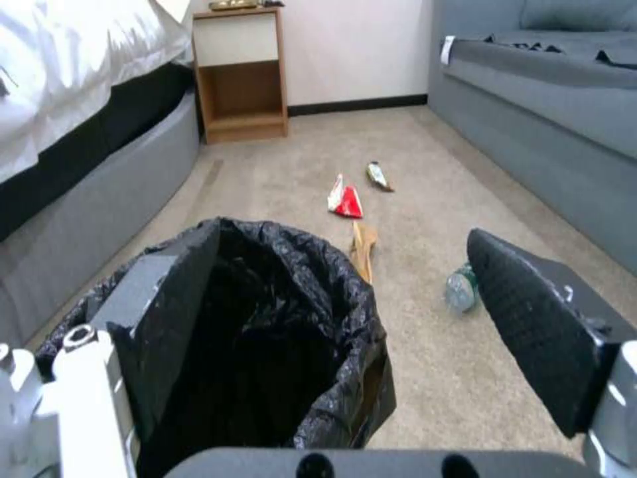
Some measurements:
Input: I want to know how far point (222, 284) is from the camera. Roughly is fine. Write numbers in words.
Output: Three hundred seventy-seven millimetres
Input: I want to know how far point (512, 137) is from the camera. Roughly is fine. Write numbers in words.
Output: One thousand eighty-four millimetres
Input: I want to know how far point (134, 234) is from the camera. Roughly is fine. Write numbers in words.
Output: Nine hundred sixty-one millimetres
Input: I want to know how far point (421, 251) is from the camera. Roughly is fine. Write numbers in words.
Output: Eight hundred thirty-eight millimetres
